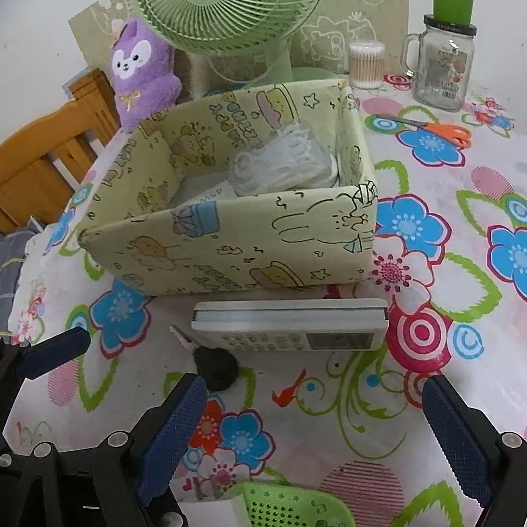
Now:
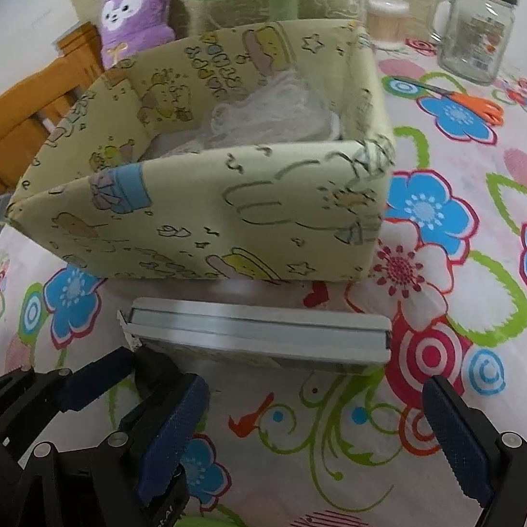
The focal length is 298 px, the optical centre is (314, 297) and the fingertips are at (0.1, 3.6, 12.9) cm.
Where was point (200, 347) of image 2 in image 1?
[251, 339]
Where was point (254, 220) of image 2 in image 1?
[290, 239]
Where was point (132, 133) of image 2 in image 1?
[165, 175]
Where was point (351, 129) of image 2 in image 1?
[347, 172]
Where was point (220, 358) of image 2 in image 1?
[263, 347]
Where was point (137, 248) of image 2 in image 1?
[195, 265]
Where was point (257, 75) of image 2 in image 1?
[269, 128]
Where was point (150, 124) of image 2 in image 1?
[178, 168]
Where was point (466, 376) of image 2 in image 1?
[451, 345]
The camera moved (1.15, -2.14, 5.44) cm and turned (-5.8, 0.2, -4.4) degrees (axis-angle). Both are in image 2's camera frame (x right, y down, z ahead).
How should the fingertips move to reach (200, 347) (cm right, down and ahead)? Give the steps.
Same point in image 1: (251, 339)
Lens distortion: too large to triangulate
Depth ≈ 12.0 cm
Right of the camera ≈ -4.9 cm
Down from the camera ≈ 2.1 cm
From the fingertips = (right, down, depth) − fingertips = (-4.9, 2.1, 12.0) − (0.1, 3.6, 12.9) = (-5.0, -1.5, -0.9) cm
If I closed now, would that point be between the fingertips? maybe
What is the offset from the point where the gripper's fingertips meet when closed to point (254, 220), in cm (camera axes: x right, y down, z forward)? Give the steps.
Same point in image 1: (290, 239)
Lens distortion: small
Without the rotation = (290, 239) rotated by (5.8, -0.2, 4.4) degrees = (294, 205)
Shift in x = 294 − 254 = 40 px
Pixels from centre = 294 − 314 = -20 px
Depth = (focal length × move right − pixels from centre × move ahead) / shift = (298 × 1.15 − (-20) × 5.44) / 40 = (342.7 − (-108.8)) / 40 = 451.5 / 40 = 11.3 cm
Right of the camera = (x − centre x) × depth / focal length = (254 − 314) × 11.3 / 298 = -2.3 cm
Down from the camera = (y − centre y) × depth / focal length = (220 − 297) × 11.3 / 298 = -2.9 cm
From the fingertips = (right, down, depth) − fingertips = (-2.3, -2.9, 11.3) − (0.1, 3.6, 12.9) = (-2.4, -6.5, -1.6) cm
If I closed now, would that point be between the fingertips? no
